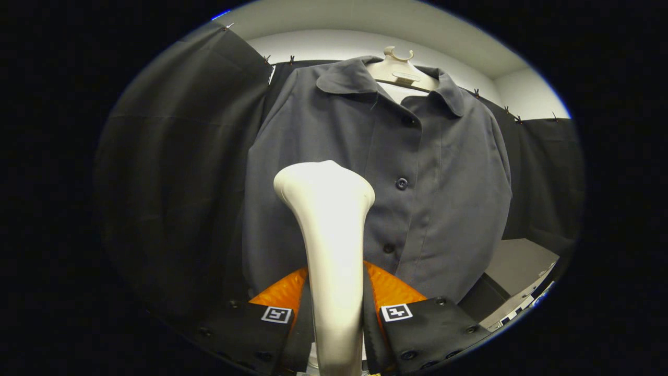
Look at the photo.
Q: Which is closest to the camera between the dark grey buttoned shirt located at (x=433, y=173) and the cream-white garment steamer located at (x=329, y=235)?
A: The cream-white garment steamer.
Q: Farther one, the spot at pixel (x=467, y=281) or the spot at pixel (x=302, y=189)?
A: The spot at pixel (x=467, y=281).
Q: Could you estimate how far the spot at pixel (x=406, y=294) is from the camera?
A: 0.084 metres.
